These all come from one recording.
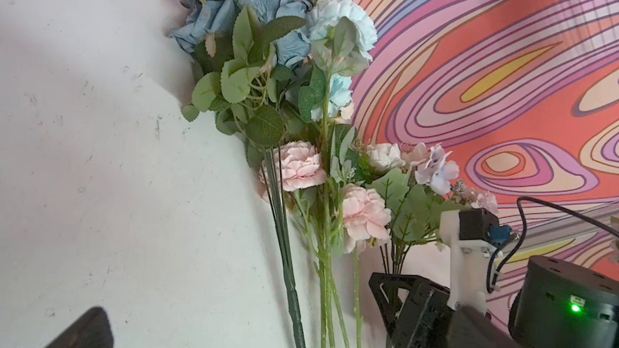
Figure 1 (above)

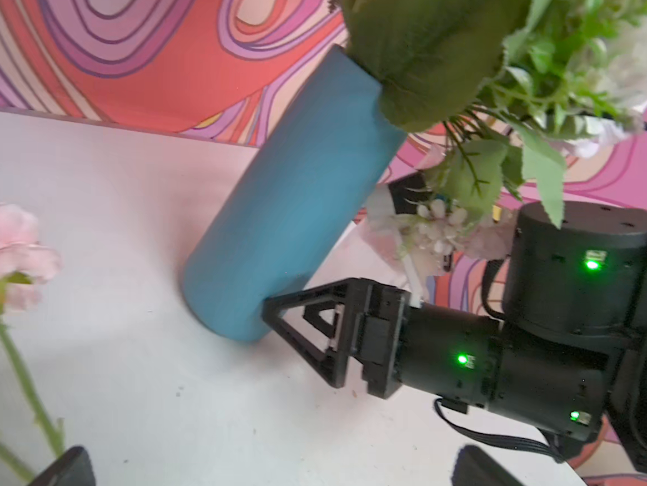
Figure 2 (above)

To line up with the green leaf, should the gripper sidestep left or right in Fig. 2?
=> right
